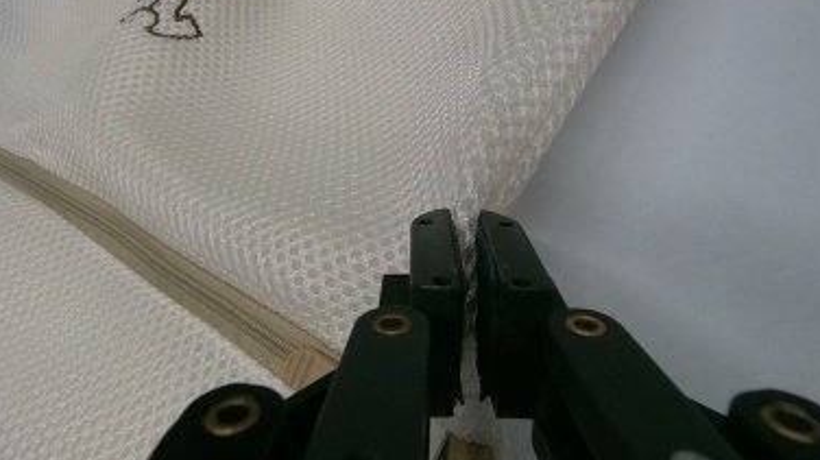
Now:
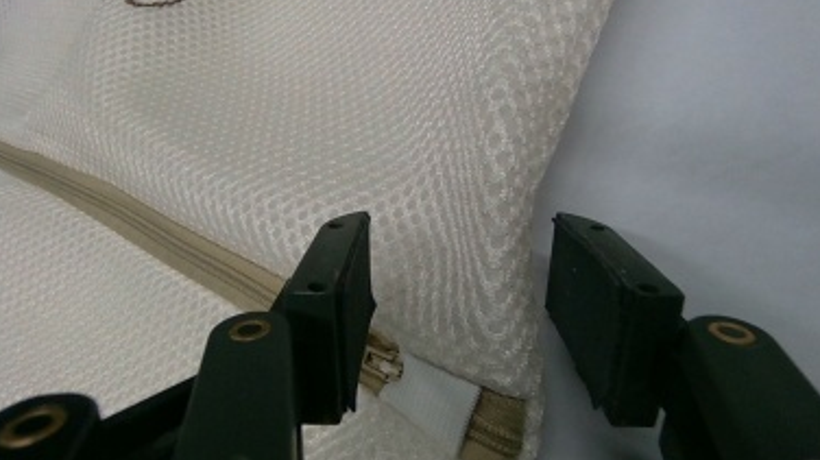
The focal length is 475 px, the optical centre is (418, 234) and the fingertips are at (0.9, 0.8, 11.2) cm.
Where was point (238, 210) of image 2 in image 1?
[231, 240]
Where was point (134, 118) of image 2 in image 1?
[137, 141]
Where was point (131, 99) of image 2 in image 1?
[137, 123]
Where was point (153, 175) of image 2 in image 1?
[150, 198]
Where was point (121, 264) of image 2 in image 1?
[108, 283]
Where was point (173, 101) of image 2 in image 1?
[178, 130]
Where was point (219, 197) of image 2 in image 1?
[213, 225]
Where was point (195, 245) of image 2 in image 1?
[184, 270]
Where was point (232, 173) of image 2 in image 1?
[228, 203]
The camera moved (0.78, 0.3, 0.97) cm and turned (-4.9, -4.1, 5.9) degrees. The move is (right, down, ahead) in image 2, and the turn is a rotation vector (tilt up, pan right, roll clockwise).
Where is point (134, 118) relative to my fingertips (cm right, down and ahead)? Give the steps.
Same point in image 1: (137, 141)
Lens distortion: small
Corrected for the turn = (137, 141) rotated by (4.9, 4.1, -5.9) degrees = (167, 130)
Shift in x = 167 - 134 = 33 px
Pixels from centre = 167 - 418 = -251 px
Depth = (focal length * move right - pixels from centre * move ahead) / shift = (475 * 0.78 - (-251) * 0.97) / 33 = (370.5 - (-243.47)) / 33 = 613.97 / 33 = 18.6 cm
Right of the camera ~ -11.3 cm
Down from the camera ~ -4.6 cm
From the fingertips = (right, down, depth) - fingertips = (-11.3, -4.6, 18.6) - (0.9, 0.8, 11.2) = (-12.2, -5.4, 7.4) cm
If I closed now, would that point be between the fingertips? no
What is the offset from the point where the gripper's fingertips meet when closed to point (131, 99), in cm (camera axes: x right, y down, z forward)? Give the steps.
Same point in image 1: (137, 123)
Lens distortion: small
Corrected for the turn = (137, 123) rotated by (4.9, 4.1, -5.9) degrees = (164, 112)
Shift in x = 164 - 131 = 33 px
Pixels from centre = 164 - 418 = -254 px
Depth = (focal length * move right - pixels from centre * move ahead) / shift = (475 * 0.78 - (-254) * 0.97) / 33 = (370.5 - (-246.38)) / 33 = 616.88 / 33 = 18.7 cm
Right of the camera = (x - centre x) * depth / focal length = (131 - 418) * 18.7 / 475 = -11.3 cm
Down from the camera = (y - centre y) * depth / focal length = (99 - 234) * 18.7 / 475 = -5.3 cm
From the fingertips = (right, down, depth) - fingertips = (-11.3, -5.3, 18.7) - (0.9, 0.8, 11.2) = (-12.2, -6.1, 7.5) cm
If I closed now, would that point be between the fingertips? no
